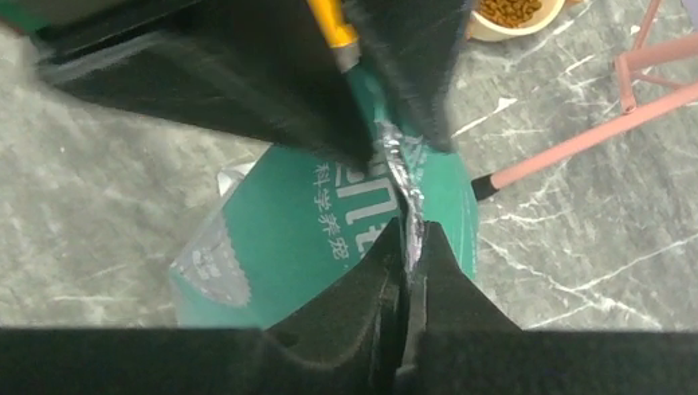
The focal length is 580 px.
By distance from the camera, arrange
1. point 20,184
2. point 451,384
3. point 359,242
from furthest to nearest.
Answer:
1. point 20,184
2. point 359,242
3. point 451,384

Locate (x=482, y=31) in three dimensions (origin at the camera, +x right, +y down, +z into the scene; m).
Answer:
(0.113, -0.140, 0.476)

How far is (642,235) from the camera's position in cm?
58.7

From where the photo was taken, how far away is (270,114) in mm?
112

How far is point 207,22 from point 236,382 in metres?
0.069

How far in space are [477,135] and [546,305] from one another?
0.179 meters

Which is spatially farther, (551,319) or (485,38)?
(551,319)

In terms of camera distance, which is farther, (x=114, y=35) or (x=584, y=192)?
(x=584, y=192)

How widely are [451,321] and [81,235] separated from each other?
1.282 ft

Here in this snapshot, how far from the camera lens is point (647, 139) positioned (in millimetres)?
589

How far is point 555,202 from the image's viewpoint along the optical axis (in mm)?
549

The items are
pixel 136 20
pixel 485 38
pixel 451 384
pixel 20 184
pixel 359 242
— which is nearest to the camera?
pixel 451 384

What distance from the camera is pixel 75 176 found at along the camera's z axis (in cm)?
42.1

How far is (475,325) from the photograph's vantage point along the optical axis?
80 millimetres

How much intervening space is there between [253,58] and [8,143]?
14.40 inches

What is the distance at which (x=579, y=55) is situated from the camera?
1.831 ft

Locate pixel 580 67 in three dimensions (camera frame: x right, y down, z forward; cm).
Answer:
(23.5, -13.2, 55.9)

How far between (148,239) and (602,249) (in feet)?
1.372

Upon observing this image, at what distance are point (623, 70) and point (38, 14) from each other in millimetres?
516

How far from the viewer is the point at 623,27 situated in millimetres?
578

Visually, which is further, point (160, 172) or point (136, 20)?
point (160, 172)

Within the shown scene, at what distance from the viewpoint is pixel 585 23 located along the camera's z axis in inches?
22.11

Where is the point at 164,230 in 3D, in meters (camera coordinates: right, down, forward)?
(-0.128, 0.022, 0.438)
